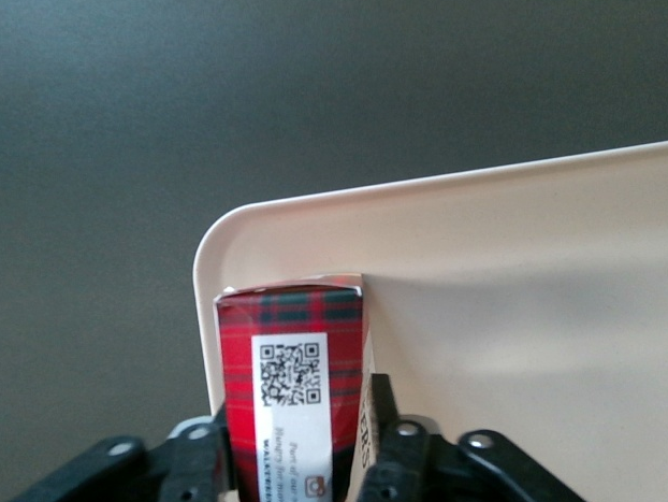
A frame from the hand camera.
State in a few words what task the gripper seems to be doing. Moving a box into or out of a tray
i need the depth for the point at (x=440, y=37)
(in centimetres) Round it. Approx. 21 cm
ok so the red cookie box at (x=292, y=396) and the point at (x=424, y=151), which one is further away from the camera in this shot The point at (x=424, y=151)
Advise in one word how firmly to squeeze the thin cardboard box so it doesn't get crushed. Gently
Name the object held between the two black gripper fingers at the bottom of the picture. A red plaid box
